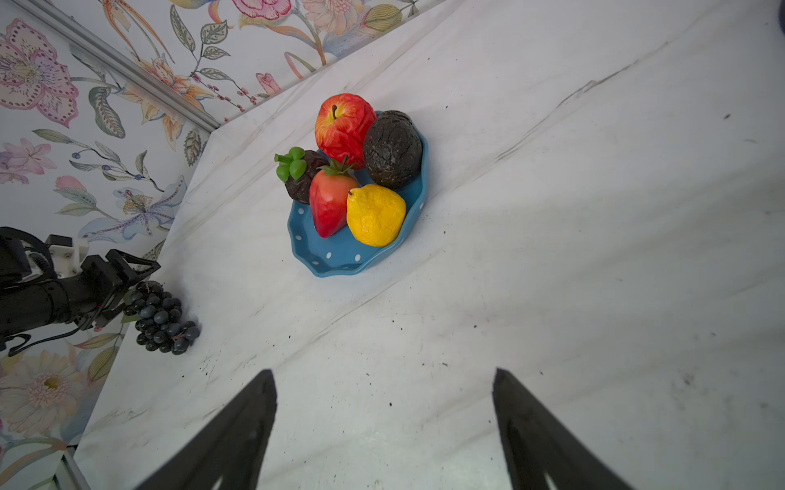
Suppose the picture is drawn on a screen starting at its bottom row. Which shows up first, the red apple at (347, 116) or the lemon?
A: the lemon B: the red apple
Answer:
A
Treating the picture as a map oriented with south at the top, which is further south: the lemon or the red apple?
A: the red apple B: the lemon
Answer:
A
